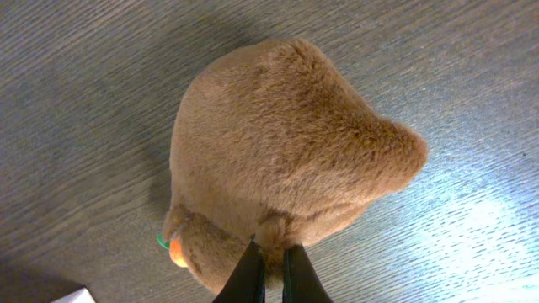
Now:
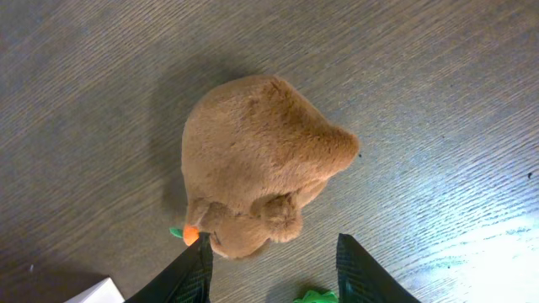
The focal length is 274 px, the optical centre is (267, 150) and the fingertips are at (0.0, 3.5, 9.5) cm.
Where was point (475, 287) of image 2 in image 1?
out of view
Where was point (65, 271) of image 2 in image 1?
[32, 276]
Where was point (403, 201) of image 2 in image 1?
[458, 230]
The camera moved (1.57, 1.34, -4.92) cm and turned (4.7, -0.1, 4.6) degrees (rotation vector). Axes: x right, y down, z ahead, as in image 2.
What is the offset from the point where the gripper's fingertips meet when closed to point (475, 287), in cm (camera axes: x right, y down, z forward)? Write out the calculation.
Match in image 1: out of view, so can't triangulate
Estimated depth: about 21.3 cm
Right of the camera: about 16.4 cm
Down from the camera: about 10.8 cm
From the fingertips = (right, down, depth) - fingertips = (16.4, 10.8, 21.3) - (0.0, 3.5, 9.5) = (16.4, 7.3, 11.8) cm
Is that point where the fingertips would close? no
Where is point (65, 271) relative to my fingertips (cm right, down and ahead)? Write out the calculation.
Match in image 1: (32, 276)
Lens distortion: small
Corrected for the turn = (32, 276) rotated by (-4.7, 0.1, -4.6) degrees = (34, 324)
Shift in y = 324 - 271 = 53 px
Pixels from centre = 324 - 150 = 174 px
Depth = (focal length * move down - pixels from centre * move ahead) / shift = (274 * 1.34 - 174 * (-4.92)) / 53 = (367.16 - (-856.08)) / 53 = 1223.24 / 53 = 23.1 cm
Right of the camera: about -17.3 cm
Down from the camera: about 10.3 cm
From the fingertips = (right, down, depth) - fingertips = (-17.3, 10.3, 23.1) - (0.0, 3.5, 9.5) = (-17.3, 6.8, 13.6) cm
Is that point where the fingertips would close? no
